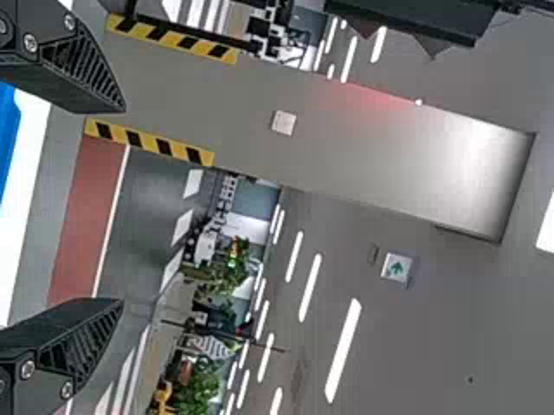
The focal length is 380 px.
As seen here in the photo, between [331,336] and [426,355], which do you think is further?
[331,336]

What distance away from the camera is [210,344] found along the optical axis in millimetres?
8945

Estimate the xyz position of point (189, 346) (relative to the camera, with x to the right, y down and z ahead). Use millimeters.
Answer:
(-2097, 3331, 8818)

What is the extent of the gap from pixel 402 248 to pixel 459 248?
3.167 feet

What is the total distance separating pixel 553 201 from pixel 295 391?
197.17 inches

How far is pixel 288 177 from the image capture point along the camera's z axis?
7.541 ft

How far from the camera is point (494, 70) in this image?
3.029 m

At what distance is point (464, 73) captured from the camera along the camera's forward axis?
3.450 m

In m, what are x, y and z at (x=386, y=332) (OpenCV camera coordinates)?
(1.044, 1.204, 3.639)

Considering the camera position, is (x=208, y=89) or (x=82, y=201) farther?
(x=82, y=201)

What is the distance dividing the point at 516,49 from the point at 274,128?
1968mm

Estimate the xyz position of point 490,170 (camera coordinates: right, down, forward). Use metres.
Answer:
(1.324, -0.232, 2.390)

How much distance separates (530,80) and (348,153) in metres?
1.388

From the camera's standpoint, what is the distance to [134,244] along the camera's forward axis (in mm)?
4246

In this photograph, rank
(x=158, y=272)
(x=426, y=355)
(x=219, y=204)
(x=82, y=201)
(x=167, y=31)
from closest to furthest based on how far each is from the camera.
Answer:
1. (x=167, y=31)
2. (x=82, y=201)
3. (x=426, y=355)
4. (x=158, y=272)
5. (x=219, y=204)

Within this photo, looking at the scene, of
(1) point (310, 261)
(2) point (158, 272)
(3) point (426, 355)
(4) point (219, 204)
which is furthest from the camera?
(4) point (219, 204)

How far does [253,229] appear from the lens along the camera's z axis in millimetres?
12581

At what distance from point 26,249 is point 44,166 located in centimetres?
45.7

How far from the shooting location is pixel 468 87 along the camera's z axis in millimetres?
3349

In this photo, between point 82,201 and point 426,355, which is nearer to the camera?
point 82,201

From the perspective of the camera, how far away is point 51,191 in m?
2.003

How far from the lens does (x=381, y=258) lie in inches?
169.44

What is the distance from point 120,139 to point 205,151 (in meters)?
0.524
